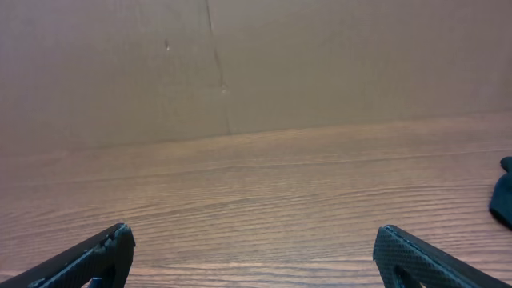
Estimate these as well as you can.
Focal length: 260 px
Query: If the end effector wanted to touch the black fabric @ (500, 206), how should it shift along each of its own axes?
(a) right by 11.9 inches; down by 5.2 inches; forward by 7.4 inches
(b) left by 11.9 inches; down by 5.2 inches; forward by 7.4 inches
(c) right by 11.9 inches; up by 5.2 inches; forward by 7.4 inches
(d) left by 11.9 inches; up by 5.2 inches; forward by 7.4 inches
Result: a
